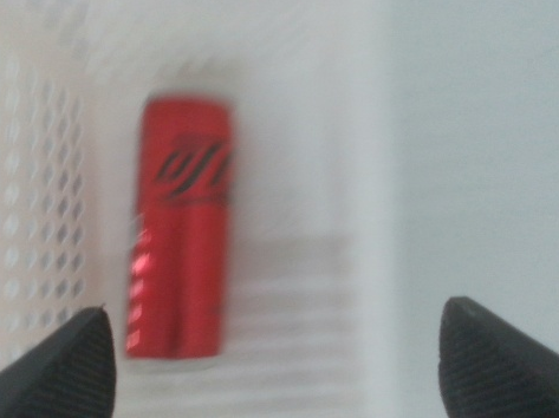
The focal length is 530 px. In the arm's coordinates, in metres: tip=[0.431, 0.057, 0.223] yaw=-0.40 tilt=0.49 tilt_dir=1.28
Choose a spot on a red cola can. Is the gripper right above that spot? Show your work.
Red cola can: at (182, 222)
Going straight down, the gripper lands at: (289, 298)
Offset right in the picture ≈ -0.054 m
Offset up in the picture ≈ 0.042 m
Picture right, in the arm's axes = (cos(yaw), sin(yaw)) = (cos(-0.40), sin(-0.40)) = (0.921, -0.389)
Picture up, in the arm's axes = (-sin(yaw), cos(yaw)) = (0.389, 0.921)
Move = offset right × picture right + offset up × picture up = -0.054 × (0.921, -0.389) + 0.042 × (0.389, 0.921) = (-0.033, 0.060) m
Target = tip + move = (0.431, 0.057) + (-0.033, 0.060) = (0.398, 0.117) m
Length of the move = √((-0.033)² + 0.060²) = 0.068 m
Lined up (within 0.02 m)? 0.068 ≥ 0.02, so no
